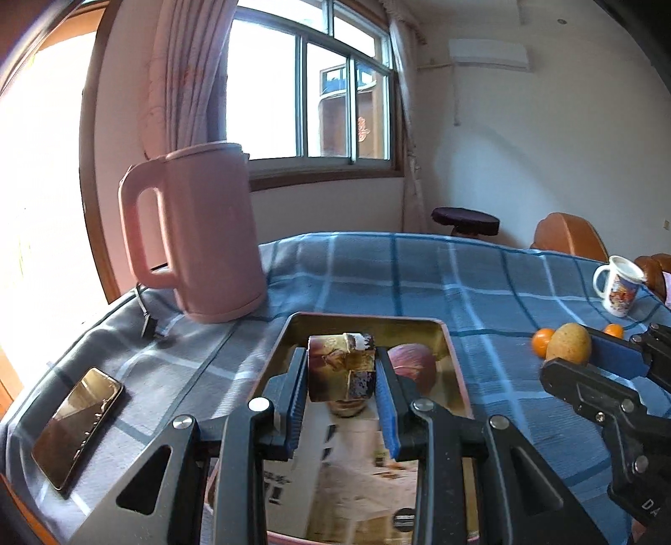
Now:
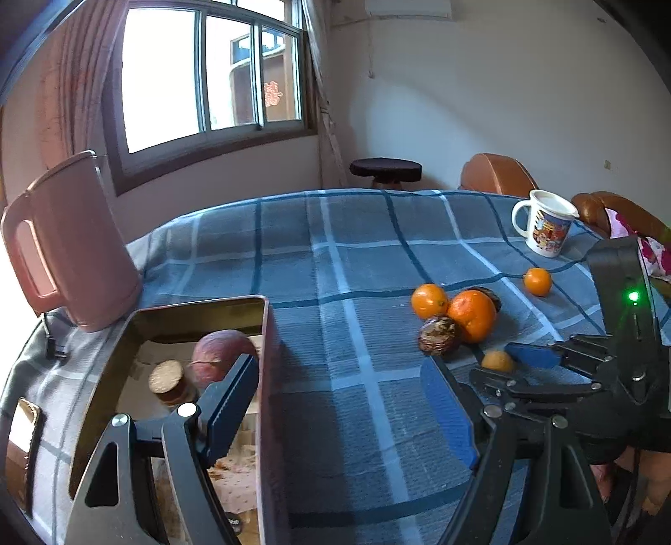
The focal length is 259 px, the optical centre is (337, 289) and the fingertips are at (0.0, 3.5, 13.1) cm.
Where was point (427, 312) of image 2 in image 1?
[544, 350]
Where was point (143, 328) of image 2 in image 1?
[299, 331]
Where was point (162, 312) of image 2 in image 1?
[324, 319]
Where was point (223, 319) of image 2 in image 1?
[377, 336]
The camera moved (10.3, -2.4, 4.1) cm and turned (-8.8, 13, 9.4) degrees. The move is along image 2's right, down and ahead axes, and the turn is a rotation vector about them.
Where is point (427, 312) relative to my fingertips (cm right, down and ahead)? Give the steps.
Same point in image 1: (544, 350)
Lens distortion: too large to triangulate
Estimated depth: about 22.8 cm
Right of the camera: about 8.2 cm
Down from the camera: about 2.2 cm
From the fingertips = (right, down, depth) - fingertips = (8.2, 2.2, 22.8) - (0.0, 3.5, 13.1) = (8.2, -1.3, 9.7) cm
Between the fingers? no
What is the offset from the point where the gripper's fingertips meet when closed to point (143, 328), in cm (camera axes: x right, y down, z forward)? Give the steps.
Same point in image 1: (299, 331)
Lens distortion: too large to triangulate
Estimated depth: about 20.3 cm
Right of the camera: about -19.6 cm
Down from the camera: about 4.0 cm
From the fingertips = (right, down, depth) - fingertips = (-19.6, 4.0, 20.3) - (0.0, 3.5, 13.1) = (-19.6, 0.5, 7.2) cm
Between the fingers? no
